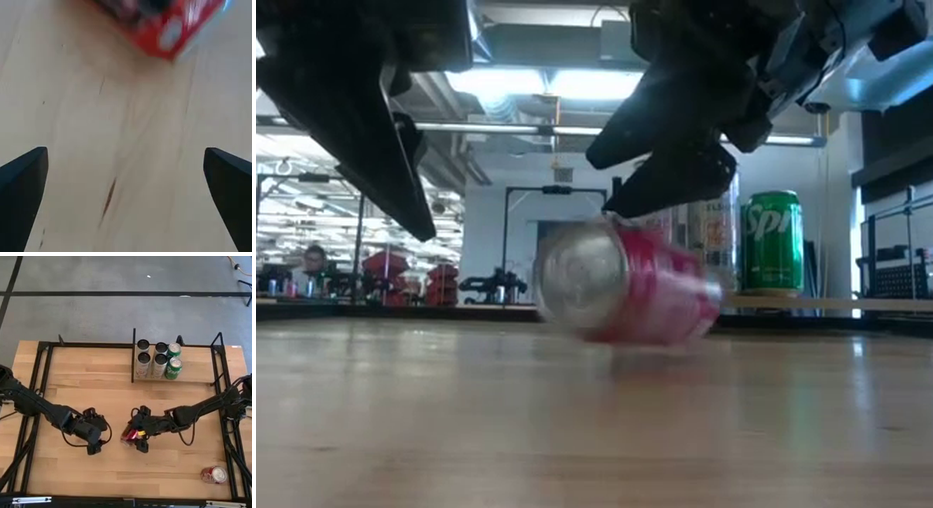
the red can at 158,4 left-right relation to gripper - right
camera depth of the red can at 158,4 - 0.15 m
